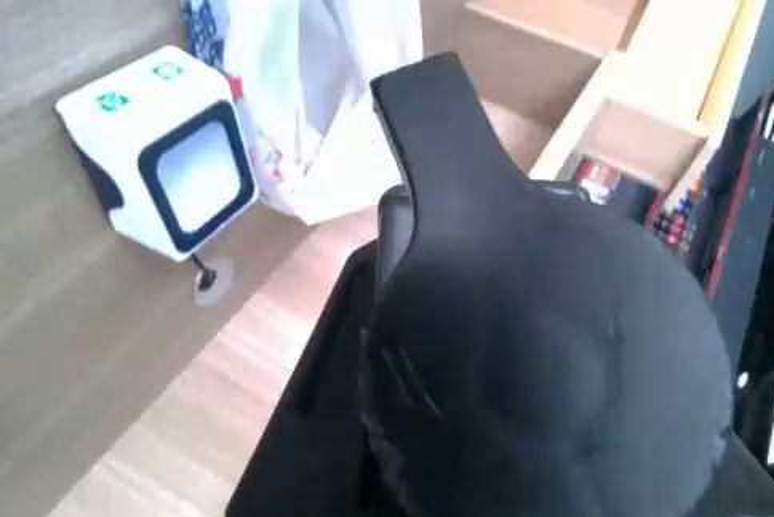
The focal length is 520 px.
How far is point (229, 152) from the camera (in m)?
0.383
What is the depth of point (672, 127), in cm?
79.4
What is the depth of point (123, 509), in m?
0.464
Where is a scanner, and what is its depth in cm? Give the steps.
Pixel: (167, 168)
Edge pixels: (126, 64), (210, 237)
Size in the image = √((210 − 126)² + (237 − 64)²) = 192 px
True size ≈ 12.7 cm
Depth = focal length × true size / size in the image = 520 × 12.7 / 192 = 34.4 cm
